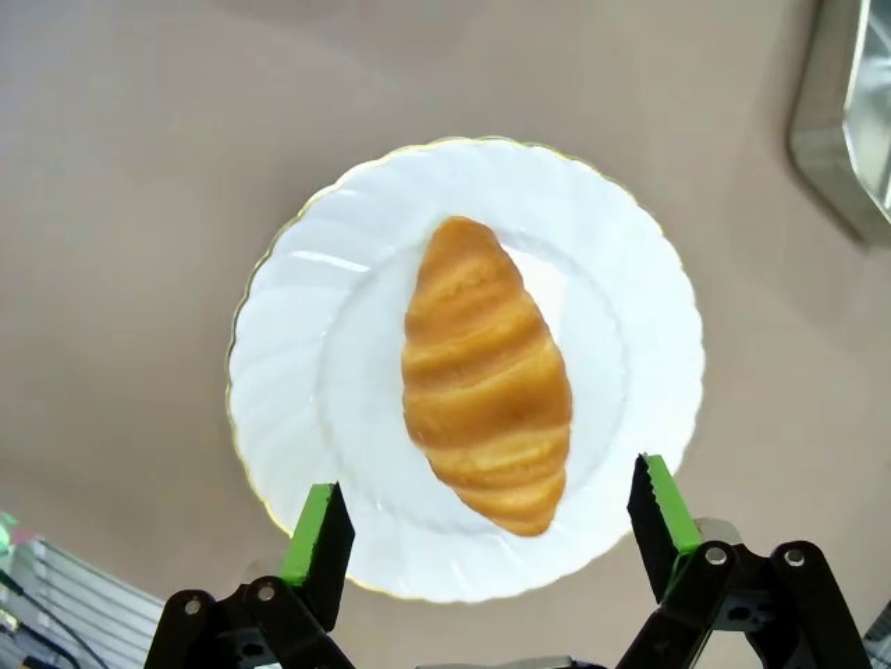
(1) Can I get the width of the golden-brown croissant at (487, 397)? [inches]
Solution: 2.7in
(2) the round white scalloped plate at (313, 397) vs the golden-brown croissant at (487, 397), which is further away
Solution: the round white scalloped plate
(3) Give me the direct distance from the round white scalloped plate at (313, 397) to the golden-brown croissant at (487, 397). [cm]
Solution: 7.9cm
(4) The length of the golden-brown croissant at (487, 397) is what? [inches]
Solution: 4.5in
